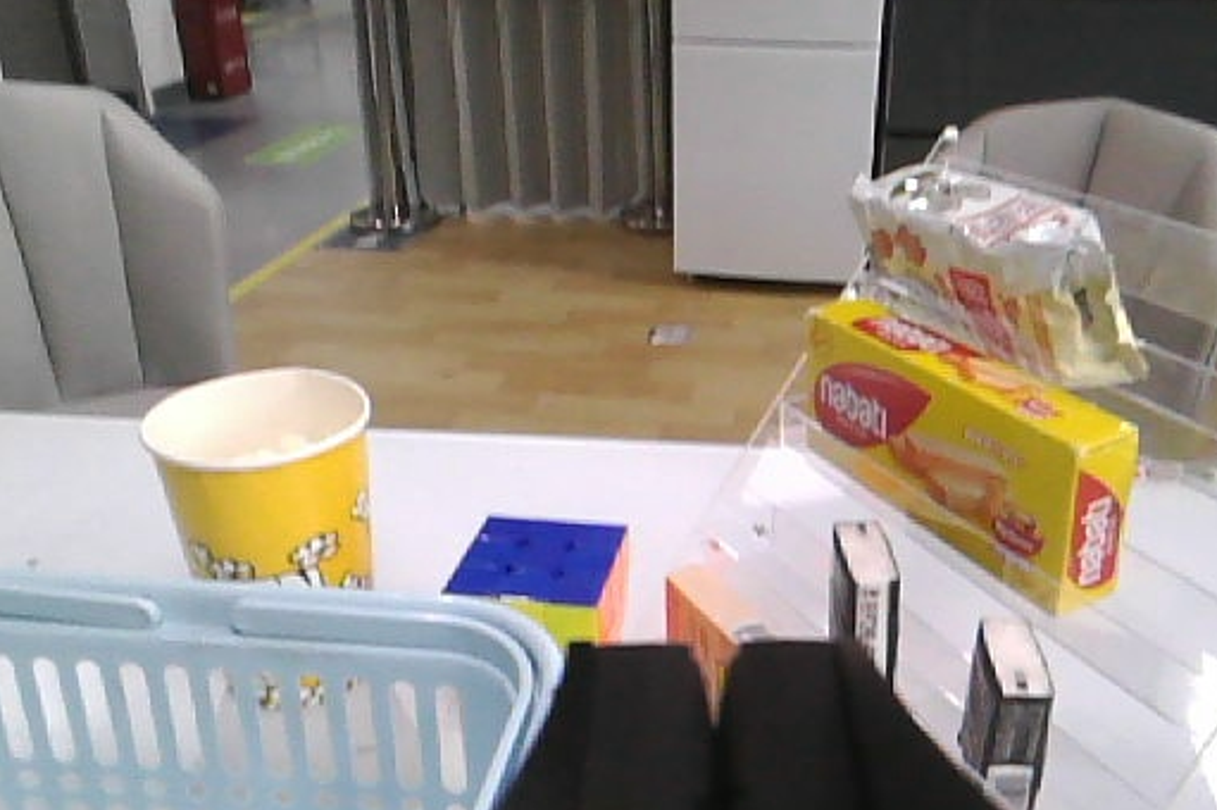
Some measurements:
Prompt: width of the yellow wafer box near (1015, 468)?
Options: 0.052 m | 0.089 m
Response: 0.089 m

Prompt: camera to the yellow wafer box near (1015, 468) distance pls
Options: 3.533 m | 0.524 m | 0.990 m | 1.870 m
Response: 0.524 m

